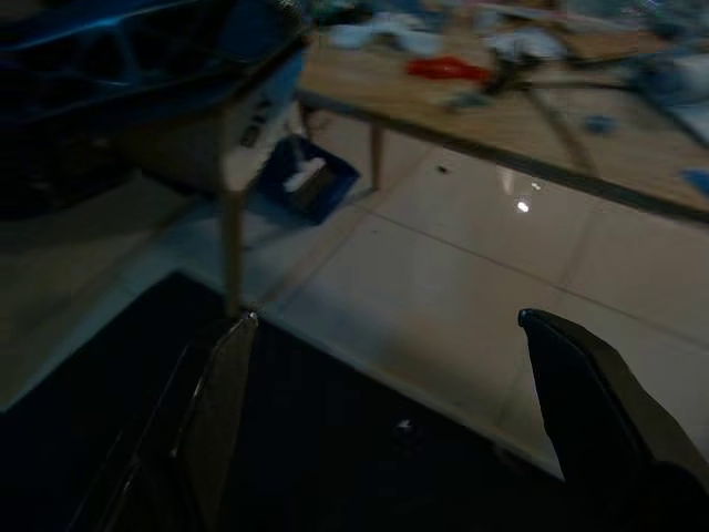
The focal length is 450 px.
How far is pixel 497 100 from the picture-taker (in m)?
0.361

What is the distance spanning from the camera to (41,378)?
3.330 ft

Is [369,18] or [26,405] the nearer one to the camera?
[369,18]

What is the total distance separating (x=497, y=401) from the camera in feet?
2.965

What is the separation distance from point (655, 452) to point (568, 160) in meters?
0.282

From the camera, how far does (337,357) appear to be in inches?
39.41

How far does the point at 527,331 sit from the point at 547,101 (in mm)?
308

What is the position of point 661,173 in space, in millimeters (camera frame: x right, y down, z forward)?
(198, -55, 288)

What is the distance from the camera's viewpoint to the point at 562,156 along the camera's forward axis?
31.0cm

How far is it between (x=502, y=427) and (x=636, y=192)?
70.4cm

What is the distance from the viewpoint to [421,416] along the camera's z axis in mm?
895

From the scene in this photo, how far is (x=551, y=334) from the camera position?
3.57 inches

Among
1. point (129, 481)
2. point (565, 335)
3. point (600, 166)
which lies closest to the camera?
point (129, 481)

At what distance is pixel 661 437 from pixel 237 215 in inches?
29.44

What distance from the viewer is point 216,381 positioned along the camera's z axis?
80 millimetres

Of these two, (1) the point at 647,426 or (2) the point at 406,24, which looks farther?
(2) the point at 406,24

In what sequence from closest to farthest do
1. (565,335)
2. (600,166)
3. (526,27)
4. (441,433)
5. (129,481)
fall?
(129,481)
(565,335)
(600,166)
(526,27)
(441,433)

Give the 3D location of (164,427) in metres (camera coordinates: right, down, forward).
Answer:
(-0.028, 0.024, 0.065)

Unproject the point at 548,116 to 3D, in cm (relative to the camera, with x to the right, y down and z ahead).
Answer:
(14.8, -10.8, 34.0)

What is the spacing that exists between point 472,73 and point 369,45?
10.8 cm

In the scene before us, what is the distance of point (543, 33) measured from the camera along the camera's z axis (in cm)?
41.4

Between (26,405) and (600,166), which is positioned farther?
(26,405)

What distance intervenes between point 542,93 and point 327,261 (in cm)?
87.8
